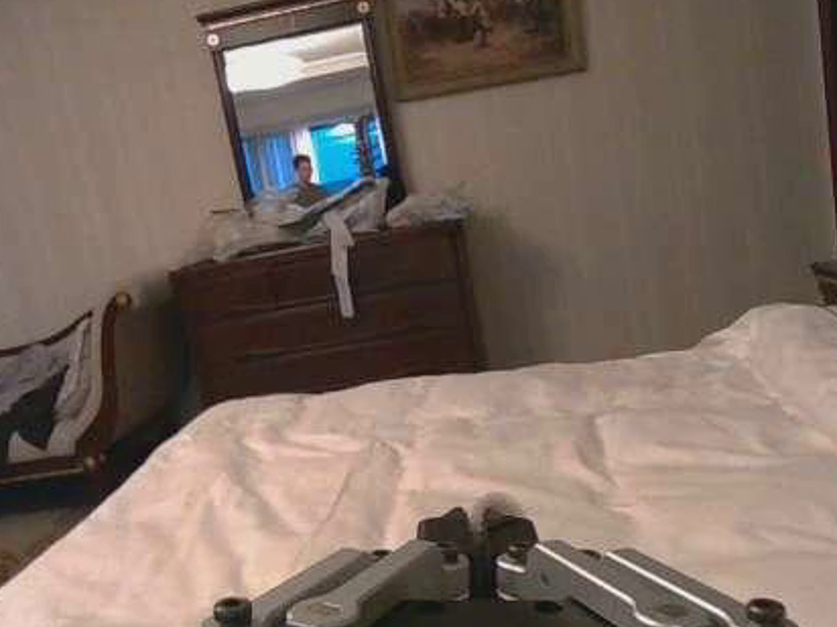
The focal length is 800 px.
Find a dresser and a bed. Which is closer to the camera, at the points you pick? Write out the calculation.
Dresser: at (324, 329), depth ≈ 315.6 cm
Bed: at (604, 467), depth ≈ 105.7 cm
Comparison: 105.7 < 315.6
Answer: bed
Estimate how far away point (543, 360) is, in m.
3.63
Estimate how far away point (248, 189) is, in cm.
350.3
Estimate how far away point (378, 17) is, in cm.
338.6
